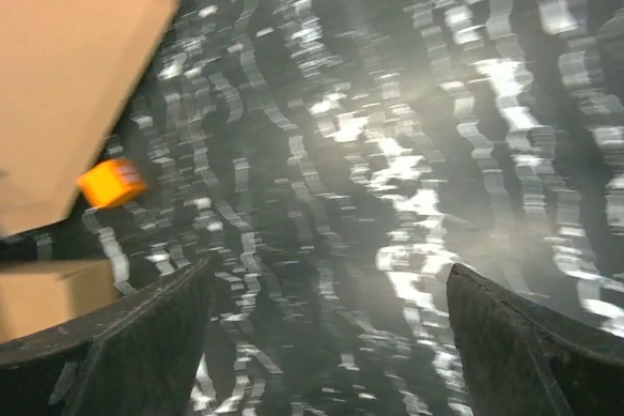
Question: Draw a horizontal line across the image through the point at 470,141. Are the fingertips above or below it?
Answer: below

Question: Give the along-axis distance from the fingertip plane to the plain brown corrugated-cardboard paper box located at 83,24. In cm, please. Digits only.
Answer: 25.5

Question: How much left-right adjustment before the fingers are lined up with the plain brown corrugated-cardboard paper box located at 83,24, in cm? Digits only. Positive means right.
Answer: -20.4

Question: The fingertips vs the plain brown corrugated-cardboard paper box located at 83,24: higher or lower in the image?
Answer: lower

